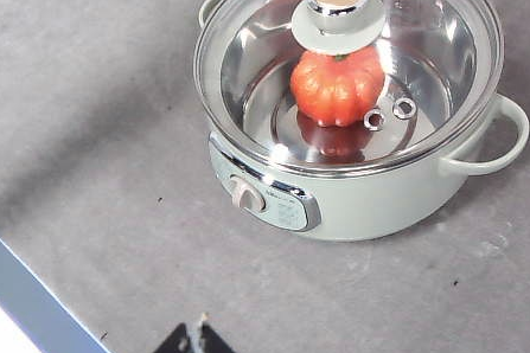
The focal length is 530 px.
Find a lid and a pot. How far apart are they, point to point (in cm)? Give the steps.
Lid: at (421, 23), depth ≈ 46.9 cm
Pot: at (338, 205), depth ≈ 42.6 cm
Difference across the image ≈ 18.2 cm
Depth difference = 46.9 − 42.6 = 4.3 cm
Straight-line distance = √(difference across the image² + depth difference²) = √(18.2² + 4.3²) = 18.7 cm
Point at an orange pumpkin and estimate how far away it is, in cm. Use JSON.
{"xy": [338, 84], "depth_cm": 45.9}
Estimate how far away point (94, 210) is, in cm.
59.8
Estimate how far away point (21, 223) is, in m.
0.61
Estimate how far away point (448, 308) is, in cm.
46.5
